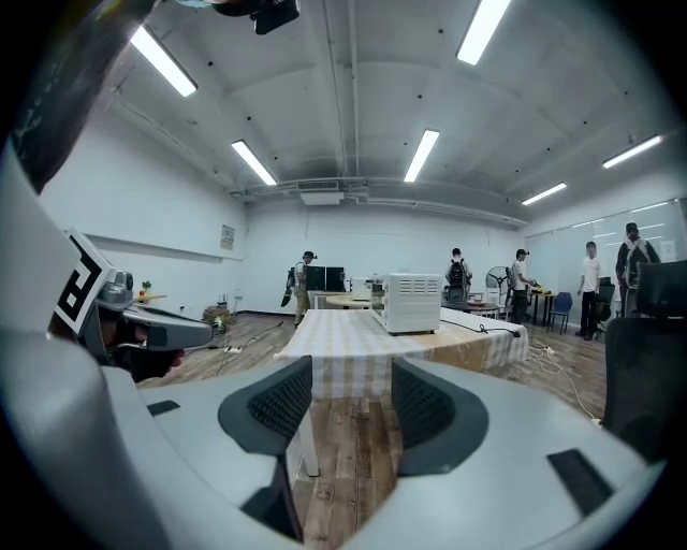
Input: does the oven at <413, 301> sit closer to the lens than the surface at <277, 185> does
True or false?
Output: true
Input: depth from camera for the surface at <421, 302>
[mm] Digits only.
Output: 707
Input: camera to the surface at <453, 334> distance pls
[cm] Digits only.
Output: 69.3
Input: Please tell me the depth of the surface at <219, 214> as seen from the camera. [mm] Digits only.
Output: 3279
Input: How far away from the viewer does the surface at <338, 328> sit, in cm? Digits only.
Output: 83.6
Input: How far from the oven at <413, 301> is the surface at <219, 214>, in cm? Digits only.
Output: 465.0
